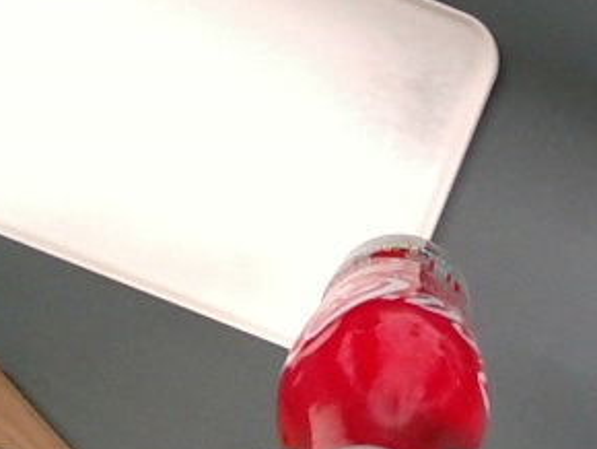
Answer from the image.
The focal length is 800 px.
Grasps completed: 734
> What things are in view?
A red bottle, a white tray-like object, a grey surface
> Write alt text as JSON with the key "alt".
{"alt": "A red object with white script lettering in front of a bright white rounded panel on a grey surface"}
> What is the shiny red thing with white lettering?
It looks like a soda bottle.
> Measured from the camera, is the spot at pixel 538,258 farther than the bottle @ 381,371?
Yes.
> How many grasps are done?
734 grasps have been completed.
